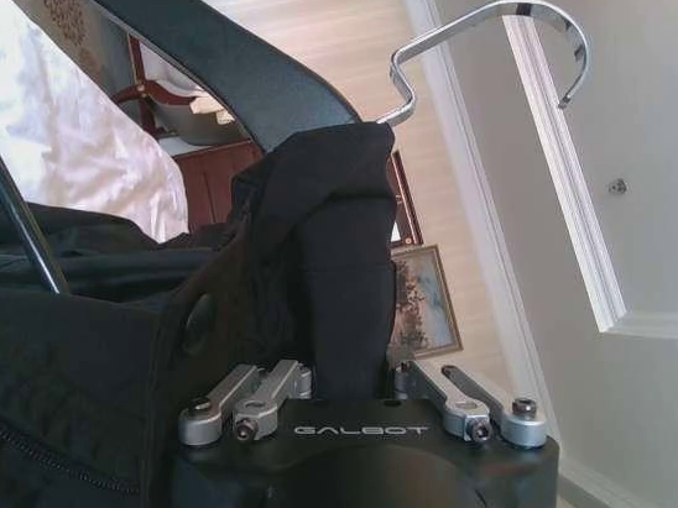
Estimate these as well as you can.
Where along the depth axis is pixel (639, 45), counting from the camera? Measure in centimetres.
Roughly 211.9 cm
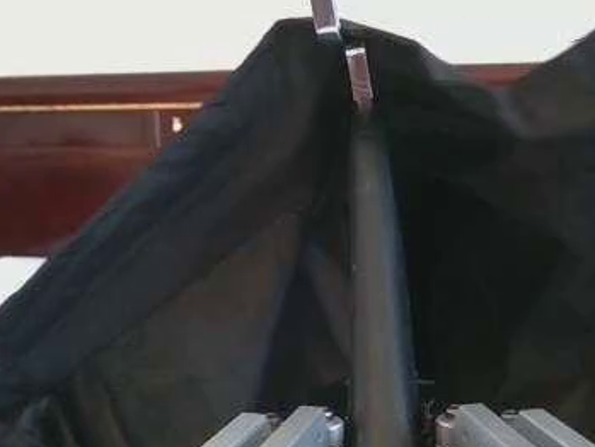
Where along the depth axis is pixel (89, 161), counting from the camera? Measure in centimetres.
Roughly 196.8 cm
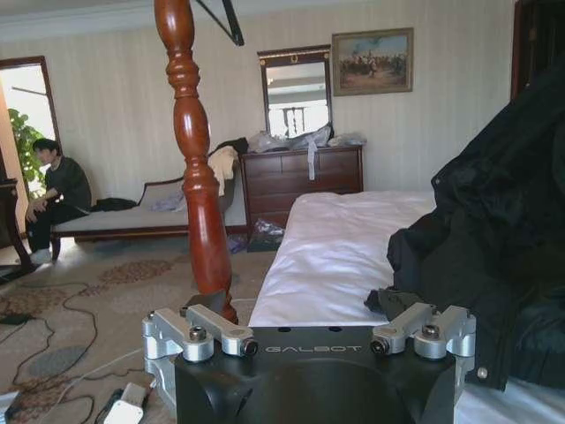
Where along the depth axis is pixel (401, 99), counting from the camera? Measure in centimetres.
Roughly 362.5 cm
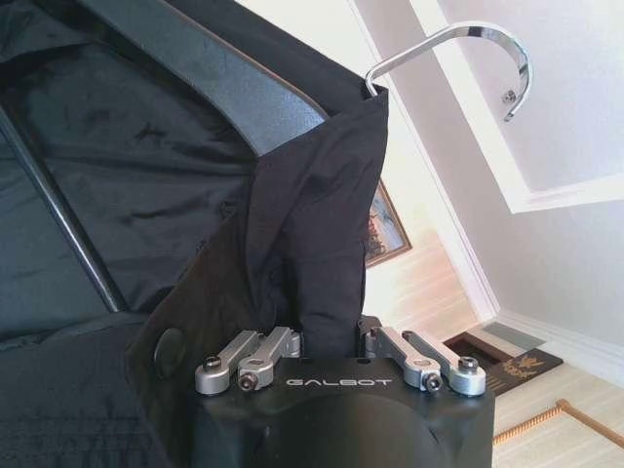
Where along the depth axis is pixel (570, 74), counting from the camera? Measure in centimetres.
Roughly 191.1 cm
